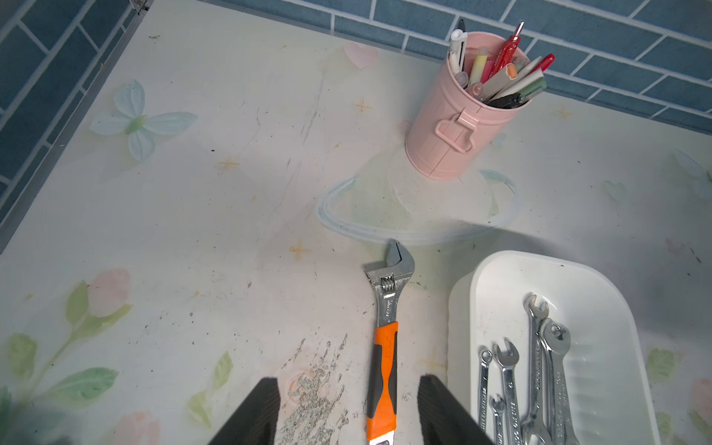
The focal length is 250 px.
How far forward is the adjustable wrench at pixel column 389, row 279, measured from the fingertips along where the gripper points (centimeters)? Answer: 16.4 cm.
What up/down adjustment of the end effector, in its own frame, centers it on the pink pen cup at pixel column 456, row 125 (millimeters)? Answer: Up: 66 mm.
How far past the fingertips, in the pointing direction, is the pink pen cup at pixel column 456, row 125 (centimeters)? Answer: 21.2 cm.
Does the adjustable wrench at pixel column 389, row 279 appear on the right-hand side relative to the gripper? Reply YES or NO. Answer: YES.
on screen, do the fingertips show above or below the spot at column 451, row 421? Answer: Above.
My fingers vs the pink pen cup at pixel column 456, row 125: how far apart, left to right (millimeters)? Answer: Right: 110 mm.
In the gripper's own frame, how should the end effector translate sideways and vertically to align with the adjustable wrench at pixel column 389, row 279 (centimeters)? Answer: Right: 4.5 cm, down: 7.7 cm.
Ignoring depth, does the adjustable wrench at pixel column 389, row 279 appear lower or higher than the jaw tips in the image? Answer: Higher.
